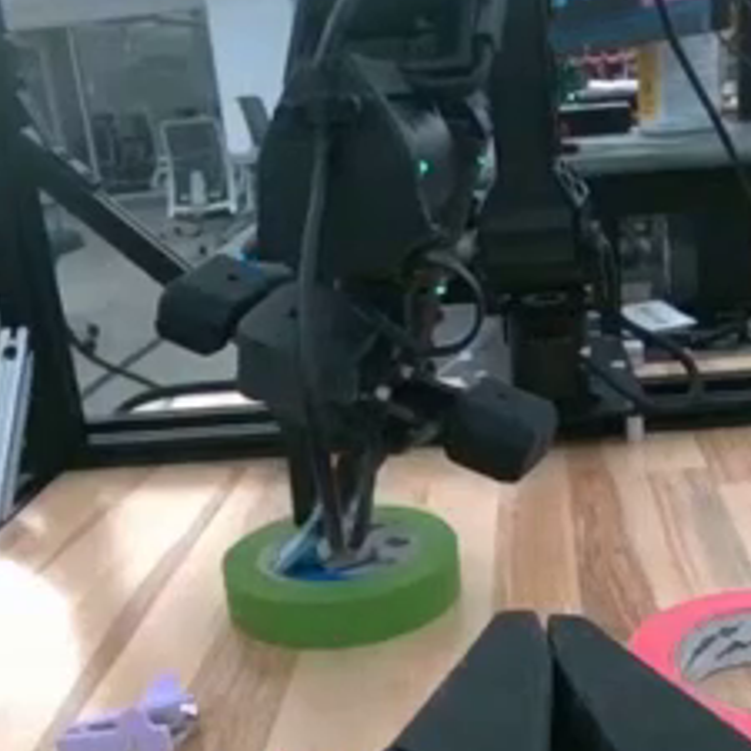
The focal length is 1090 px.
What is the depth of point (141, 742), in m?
0.426
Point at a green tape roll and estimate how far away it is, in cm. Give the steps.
Location: (392, 595)
Edges: (230, 596), (458, 565)
Size in the image = sqrt((458 - 230)**2 + (596 - 565)**2) = 230 px
True size ~ 11.1 cm
Distance from the camera = focal length * true size / size in the image = 1090 * 11.1 / 230 = 52.6 cm
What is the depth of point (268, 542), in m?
0.572
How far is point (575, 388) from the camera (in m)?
0.746
